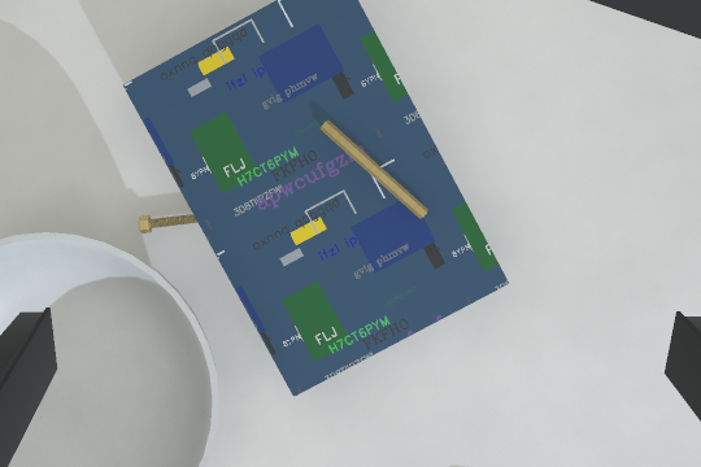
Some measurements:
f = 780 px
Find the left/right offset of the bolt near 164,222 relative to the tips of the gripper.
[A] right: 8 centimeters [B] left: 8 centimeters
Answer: [B]
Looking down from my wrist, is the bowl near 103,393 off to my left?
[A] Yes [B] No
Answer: [A]
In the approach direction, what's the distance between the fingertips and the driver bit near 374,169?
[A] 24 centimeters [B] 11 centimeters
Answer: [A]
